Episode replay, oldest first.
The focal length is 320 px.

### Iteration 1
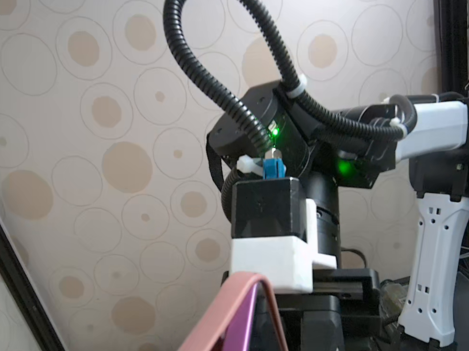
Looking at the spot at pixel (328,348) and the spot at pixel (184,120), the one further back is the spot at pixel (184,120).
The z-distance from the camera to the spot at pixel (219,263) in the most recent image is 30.0 inches.
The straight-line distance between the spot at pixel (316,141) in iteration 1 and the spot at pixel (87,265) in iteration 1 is 27.1 inches.

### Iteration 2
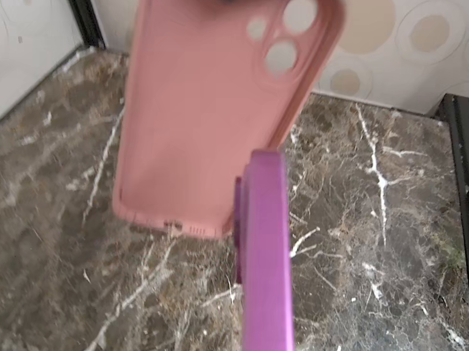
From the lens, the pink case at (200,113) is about 6.1 inches away.
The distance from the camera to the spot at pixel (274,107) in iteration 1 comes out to 9.0 inches.
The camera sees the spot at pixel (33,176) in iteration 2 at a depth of 18.8 inches.
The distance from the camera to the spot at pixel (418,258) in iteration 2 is 14.9 inches.
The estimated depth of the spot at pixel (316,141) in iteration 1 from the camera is 10.0 inches.
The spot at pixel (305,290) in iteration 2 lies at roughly 14.2 inches from the camera.
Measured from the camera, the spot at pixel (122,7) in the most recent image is 26.8 inches away.
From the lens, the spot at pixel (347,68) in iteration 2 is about 24.0 inches away.
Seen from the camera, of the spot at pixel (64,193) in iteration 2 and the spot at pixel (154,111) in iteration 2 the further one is the spot at pixel (64,193) in iteration 2.
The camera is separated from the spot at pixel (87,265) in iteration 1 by 30.0 inches.
